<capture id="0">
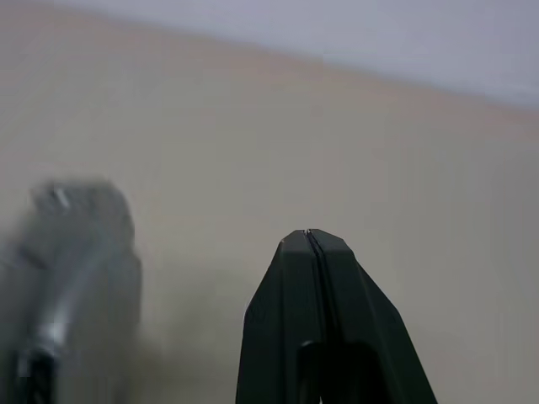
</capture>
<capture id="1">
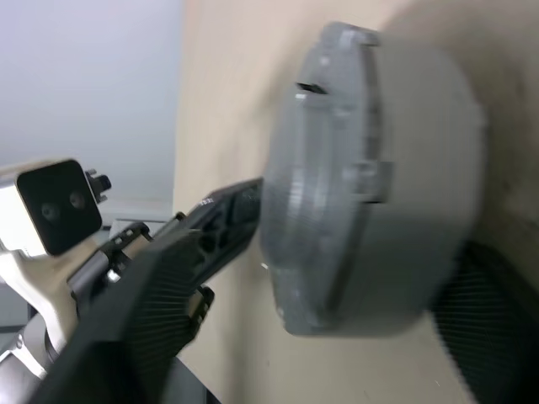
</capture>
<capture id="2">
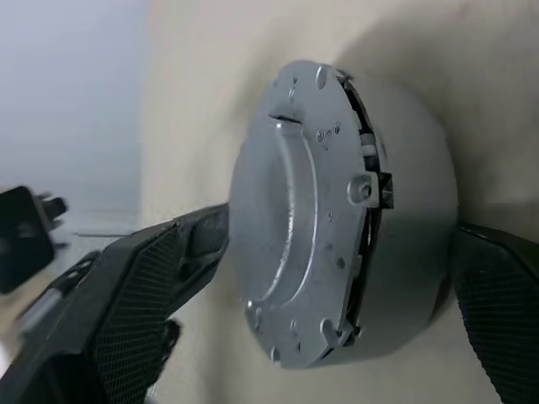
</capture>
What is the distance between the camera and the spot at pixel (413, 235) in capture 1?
It's roughly 2.7 in from the lens.
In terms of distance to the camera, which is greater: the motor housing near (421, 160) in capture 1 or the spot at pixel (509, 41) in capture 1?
The spot at pixel (509, 41) in capture 1.
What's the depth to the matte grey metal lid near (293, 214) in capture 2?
That's 4.1 in.
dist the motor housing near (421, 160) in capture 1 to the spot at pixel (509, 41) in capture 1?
Looks like 2.0 in.
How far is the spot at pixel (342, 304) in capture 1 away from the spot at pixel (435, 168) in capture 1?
Roughly 1.4 in.
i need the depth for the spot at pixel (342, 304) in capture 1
Around 3.0 in.
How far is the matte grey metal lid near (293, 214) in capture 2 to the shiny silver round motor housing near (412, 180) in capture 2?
Straight line: 1.3 in.
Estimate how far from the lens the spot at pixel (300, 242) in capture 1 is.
3.2 in from the camera.
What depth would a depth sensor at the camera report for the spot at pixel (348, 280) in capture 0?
The spot at pixel (348, 280) in capture 0 sits about 2.7 in away.
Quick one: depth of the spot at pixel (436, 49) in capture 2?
Depth: 4.6 in.
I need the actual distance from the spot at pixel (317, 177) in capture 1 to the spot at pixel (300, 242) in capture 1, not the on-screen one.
I get 0.7 in.
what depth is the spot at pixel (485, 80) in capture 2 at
4.0 in from the camera.
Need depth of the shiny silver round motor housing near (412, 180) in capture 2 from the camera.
About 3.3 in.
